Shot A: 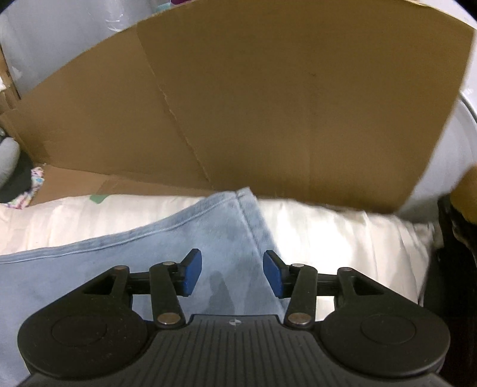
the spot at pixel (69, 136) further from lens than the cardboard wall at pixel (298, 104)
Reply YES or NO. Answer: YES
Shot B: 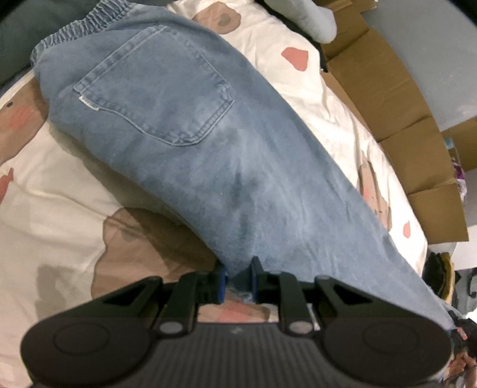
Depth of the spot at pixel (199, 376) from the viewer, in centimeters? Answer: 3.8
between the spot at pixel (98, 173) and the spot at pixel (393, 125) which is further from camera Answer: spot at pixel (393, 125)
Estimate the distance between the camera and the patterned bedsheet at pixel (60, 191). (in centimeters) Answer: 15.1
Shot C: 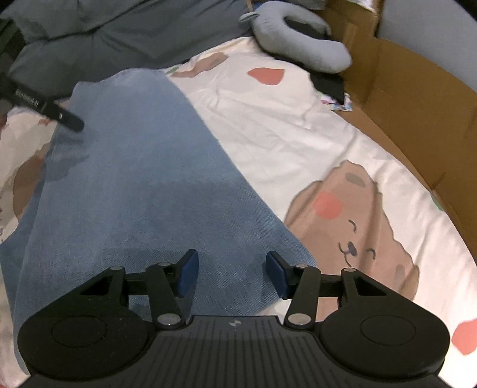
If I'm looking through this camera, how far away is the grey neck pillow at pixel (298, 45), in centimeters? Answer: 41.4
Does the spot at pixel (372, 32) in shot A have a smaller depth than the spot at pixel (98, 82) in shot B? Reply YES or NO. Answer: YES
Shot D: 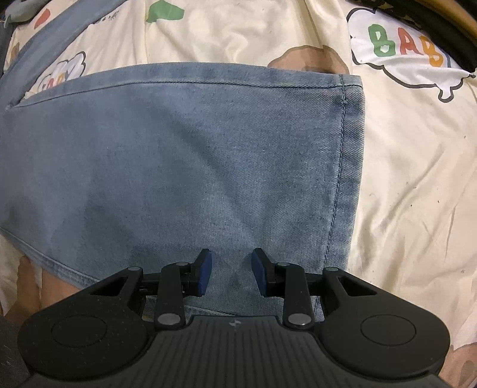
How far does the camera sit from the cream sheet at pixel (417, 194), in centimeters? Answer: 12.9
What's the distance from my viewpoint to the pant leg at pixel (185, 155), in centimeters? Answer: 16.5
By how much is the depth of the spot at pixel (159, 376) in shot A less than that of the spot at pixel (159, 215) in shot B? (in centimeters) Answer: 15.4
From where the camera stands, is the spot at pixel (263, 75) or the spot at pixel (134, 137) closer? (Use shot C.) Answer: spot at pixel (134, 137)
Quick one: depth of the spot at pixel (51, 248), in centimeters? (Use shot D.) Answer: 18.8
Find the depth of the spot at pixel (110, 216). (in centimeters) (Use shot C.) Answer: 22.6
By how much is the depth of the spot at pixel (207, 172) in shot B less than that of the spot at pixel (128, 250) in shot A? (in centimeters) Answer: 6.9
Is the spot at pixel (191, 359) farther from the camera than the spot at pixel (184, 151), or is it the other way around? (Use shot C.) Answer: spot at pixel (184, 151)
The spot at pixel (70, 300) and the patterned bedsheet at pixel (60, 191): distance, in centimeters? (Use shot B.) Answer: 9.9
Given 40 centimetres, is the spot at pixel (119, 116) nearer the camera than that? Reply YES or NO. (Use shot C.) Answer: YES
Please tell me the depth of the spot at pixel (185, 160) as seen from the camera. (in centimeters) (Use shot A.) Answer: 25.5
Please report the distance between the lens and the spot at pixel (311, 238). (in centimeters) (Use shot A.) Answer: 18.4
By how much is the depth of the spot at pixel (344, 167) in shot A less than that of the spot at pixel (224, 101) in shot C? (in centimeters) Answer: 23.2
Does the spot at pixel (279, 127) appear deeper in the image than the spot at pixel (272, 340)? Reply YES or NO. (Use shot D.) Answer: YES
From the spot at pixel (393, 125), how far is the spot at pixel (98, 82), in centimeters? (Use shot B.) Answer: 61.4
